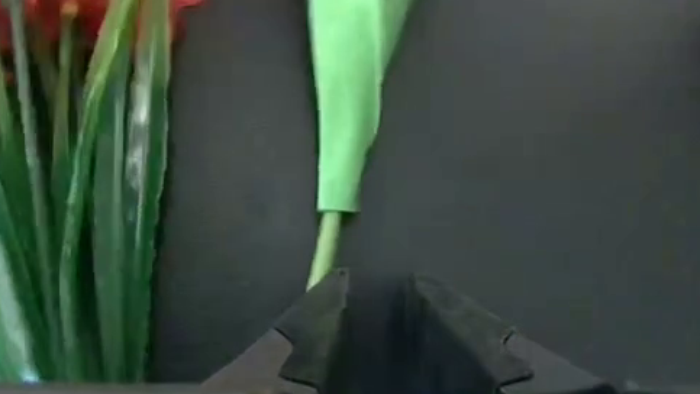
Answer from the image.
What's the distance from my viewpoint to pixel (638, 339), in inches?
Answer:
~4.6 inches
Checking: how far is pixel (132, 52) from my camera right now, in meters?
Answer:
~0.101 meters
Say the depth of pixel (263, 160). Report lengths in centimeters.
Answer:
~11.3 centimeters
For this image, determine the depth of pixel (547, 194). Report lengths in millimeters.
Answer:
~123 millimeters
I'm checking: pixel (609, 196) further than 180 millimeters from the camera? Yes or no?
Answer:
No
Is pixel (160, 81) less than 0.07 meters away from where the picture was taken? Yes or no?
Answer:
No
